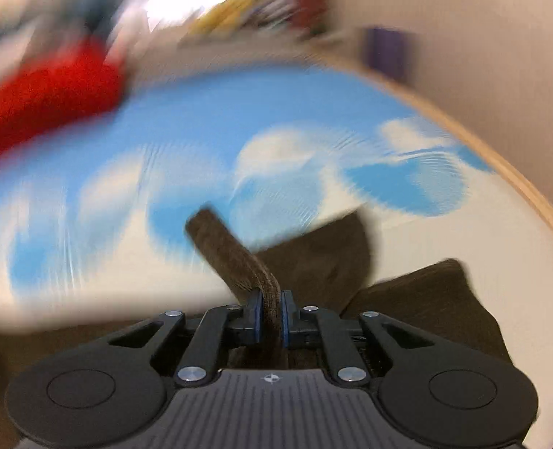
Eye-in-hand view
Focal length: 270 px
- deeper of the point at [79, 154] and the point at [476, 244]: point at [79, 154]
- nearest pick (the point at [240, 92], the point at [240, 136]): point at [240, 136]
- sensor-to-point at [151, 158] distance (m): 0.479
- closer to camera (the point at [79, 419] vs the point at [435, 240]): point at [79, 419]
- the point at [151, 158]–the point at [240, 136] distance (m): 0.182
- true distance the point at [79, 419] to the point at [476, 244] (m): 0.420
